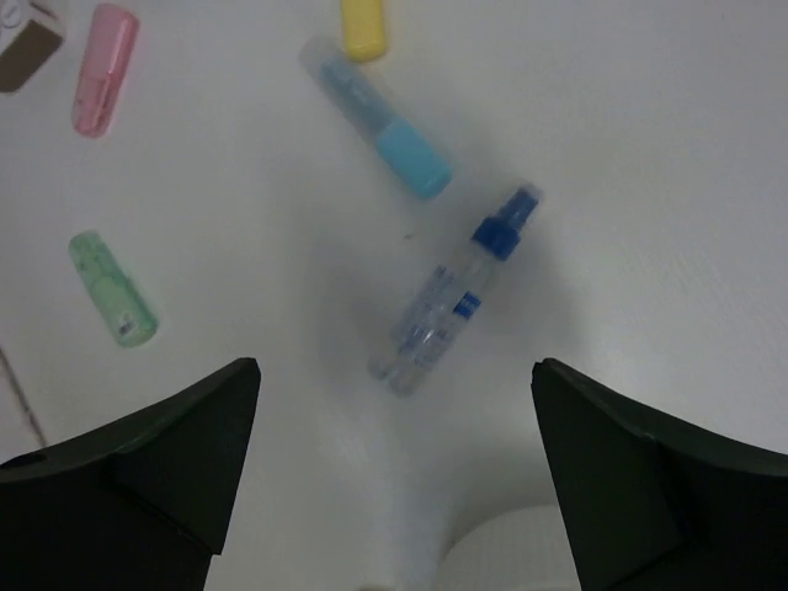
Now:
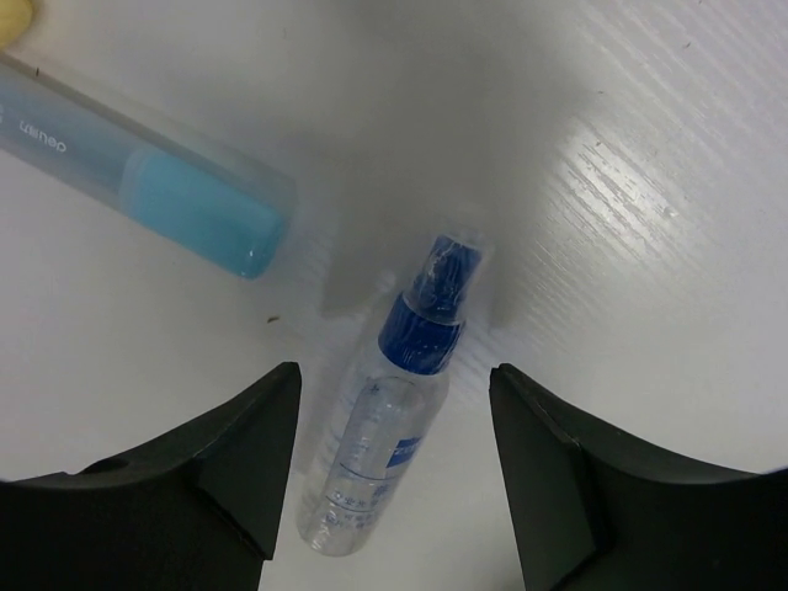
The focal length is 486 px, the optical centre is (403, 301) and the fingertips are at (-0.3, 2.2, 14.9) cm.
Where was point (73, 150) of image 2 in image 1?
[369, 107]
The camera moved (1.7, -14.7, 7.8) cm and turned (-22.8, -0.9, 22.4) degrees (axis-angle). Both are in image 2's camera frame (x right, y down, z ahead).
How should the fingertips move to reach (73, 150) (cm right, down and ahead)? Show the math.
Match in image 1: (369, 107)
Lens distortion: small
Without the rotation = (369, 107) rotated by (22.8, 0.9, -22.4) degrees = (232, -131)
Disparity in y = -131 − 150 = -281 px
Pixels from centre = -131 − 301 = -432 px
Depth = (focal length × move down − pixels from centre × move ahead) / disparity = (486 × (-14.7) − (-432) × 7.8) / (-281) = (-7144.2 − (-3369.6)) / (-281) = -3774.6 / (-281) = 13.4 cm
Right of the camera = (x − centre x) × depth / focal length = (73 − 403) × 13.4 / 486 = -9.1 cm
Down from the camera = (y − centre y) × depth / focal length = (150 − 301) × 13.4 / 486 = -4.2 cm
Offset = (right, down, depth) − fingertips = (-9.1, -4.2, 13.4) − (-0.3, 2.2, 14.9) = (-8.8, -6.4, -1.5) cm
Is that point where the fingertips would close? no
